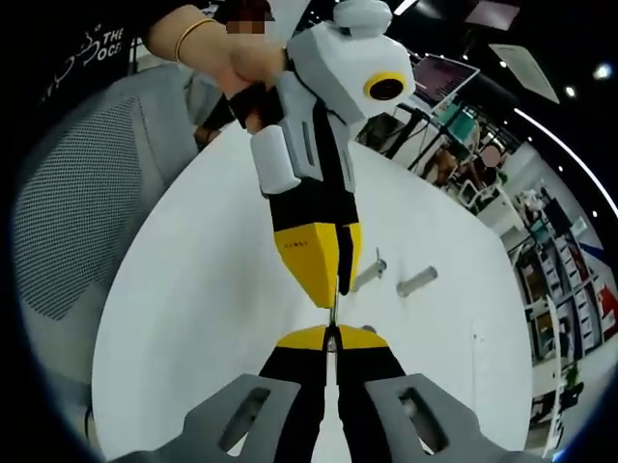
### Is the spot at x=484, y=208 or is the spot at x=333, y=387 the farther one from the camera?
The spot at x=484, y=208

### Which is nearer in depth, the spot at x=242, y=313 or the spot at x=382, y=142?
The spot at x=242, y=313

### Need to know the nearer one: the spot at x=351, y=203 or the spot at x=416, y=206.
The spot at x=351, y=203

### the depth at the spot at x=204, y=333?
~15.5 centimetres

